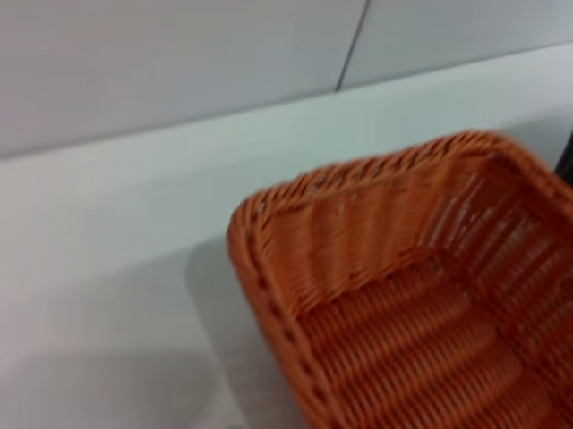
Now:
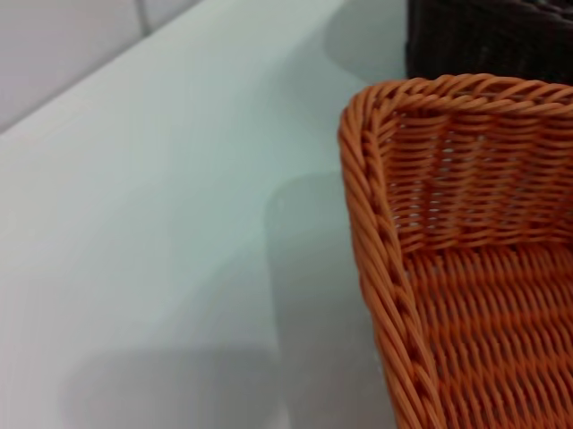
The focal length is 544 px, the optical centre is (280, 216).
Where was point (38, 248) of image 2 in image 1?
[189, 216]
